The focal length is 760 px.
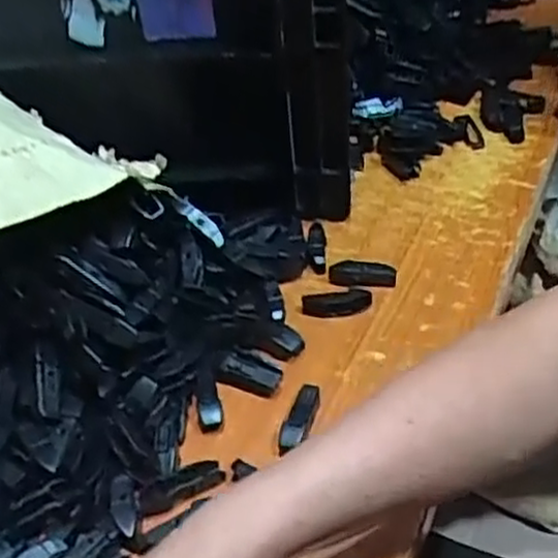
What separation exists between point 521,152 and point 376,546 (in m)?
0.446

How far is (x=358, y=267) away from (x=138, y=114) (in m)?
0.202

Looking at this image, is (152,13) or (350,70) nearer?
(152,13)

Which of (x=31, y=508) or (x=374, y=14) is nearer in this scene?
(x=31, y=508)

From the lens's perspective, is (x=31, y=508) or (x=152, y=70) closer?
(x=31, y=508)

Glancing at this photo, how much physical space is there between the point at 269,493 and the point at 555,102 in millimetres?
627

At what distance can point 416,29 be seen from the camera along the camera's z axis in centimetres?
81.1

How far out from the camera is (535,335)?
335 mm

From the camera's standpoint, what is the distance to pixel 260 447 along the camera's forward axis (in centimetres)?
48.6

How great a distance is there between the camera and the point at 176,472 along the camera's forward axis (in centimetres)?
46.4

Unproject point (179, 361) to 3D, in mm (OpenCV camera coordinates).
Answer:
(-68, 57, 531)

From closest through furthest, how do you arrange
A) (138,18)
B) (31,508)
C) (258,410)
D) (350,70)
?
(31,508) → (258,410) → (138,18) → (350,70)

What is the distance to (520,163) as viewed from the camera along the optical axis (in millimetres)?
716

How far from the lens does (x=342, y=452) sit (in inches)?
12.88

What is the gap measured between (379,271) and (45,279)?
0.242 meters

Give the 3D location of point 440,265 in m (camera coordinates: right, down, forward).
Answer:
(0.132, -0.011, 0.614)

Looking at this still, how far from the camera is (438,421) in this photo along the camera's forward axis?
0.328m

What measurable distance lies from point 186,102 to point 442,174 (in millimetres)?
250

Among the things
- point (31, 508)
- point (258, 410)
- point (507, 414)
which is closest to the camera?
point (507, 414)

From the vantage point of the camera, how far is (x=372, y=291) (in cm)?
59.1

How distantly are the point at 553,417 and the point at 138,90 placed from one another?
1.335ft

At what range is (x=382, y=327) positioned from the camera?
1.858 ft

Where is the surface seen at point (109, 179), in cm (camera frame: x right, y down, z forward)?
(-11.3, -6.6, 54.3)
